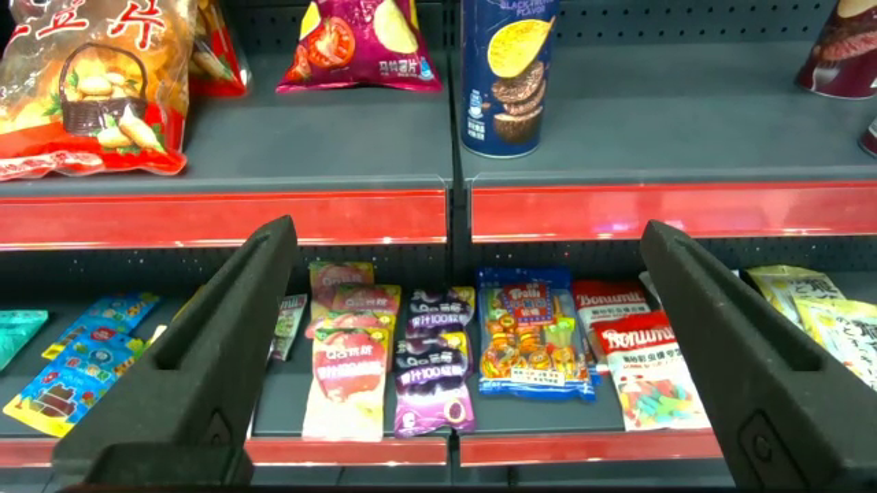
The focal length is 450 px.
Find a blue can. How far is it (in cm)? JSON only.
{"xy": [507, 25], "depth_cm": 28.7}
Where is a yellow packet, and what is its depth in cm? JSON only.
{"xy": [787, 282], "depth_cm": 77.8}
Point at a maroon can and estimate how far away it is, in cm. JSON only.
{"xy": [839, 70], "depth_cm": 41.4}
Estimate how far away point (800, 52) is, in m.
0.506
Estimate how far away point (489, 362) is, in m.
0.652
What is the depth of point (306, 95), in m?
0.458
